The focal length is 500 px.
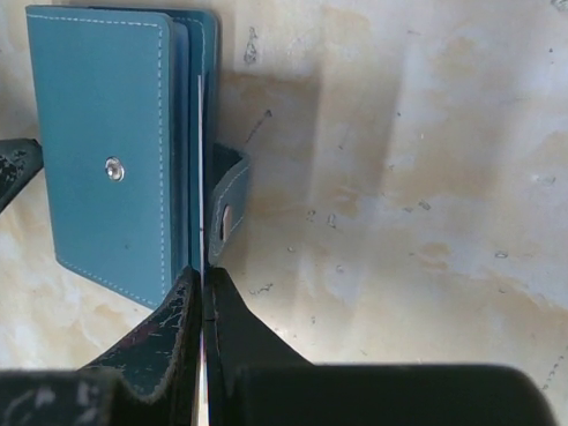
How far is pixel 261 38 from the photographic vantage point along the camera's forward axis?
14.8 cm

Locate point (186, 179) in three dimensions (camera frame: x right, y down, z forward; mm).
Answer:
(-32, -11, 161)

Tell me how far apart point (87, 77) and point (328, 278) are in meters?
0.104

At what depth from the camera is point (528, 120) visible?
0.400 ft

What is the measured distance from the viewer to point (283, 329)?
0.180 meters

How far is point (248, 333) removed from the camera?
9.3 cm

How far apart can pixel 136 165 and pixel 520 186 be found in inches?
4.37

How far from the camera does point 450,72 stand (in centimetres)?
12.6

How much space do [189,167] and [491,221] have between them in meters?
0.089

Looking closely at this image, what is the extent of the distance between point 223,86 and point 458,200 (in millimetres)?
78

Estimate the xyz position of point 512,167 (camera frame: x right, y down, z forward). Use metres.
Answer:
(0.054, -0.011, 0.127)

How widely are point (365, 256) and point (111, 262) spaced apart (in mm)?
96

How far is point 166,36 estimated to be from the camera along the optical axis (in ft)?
0.455

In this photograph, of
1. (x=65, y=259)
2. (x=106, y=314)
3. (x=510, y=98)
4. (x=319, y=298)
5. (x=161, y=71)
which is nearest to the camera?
(x=510, y=98)

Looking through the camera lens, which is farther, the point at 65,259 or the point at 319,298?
the point at 65,259

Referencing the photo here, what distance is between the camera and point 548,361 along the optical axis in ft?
0.453

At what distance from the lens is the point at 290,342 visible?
0.180m

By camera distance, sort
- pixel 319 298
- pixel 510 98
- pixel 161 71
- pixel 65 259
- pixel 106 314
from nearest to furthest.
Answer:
pixel 510 98, pixel 161 71, pixel 319 298, pixel 65 259, pixel 106 314

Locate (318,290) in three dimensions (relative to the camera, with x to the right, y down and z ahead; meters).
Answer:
(0.011, 0.025, 0.167)

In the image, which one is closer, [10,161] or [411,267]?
[411,267]

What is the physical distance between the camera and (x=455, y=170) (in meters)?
0.133

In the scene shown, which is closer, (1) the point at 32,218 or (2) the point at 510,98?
(2) the point at 510,98

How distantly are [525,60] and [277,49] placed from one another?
64 millimetres
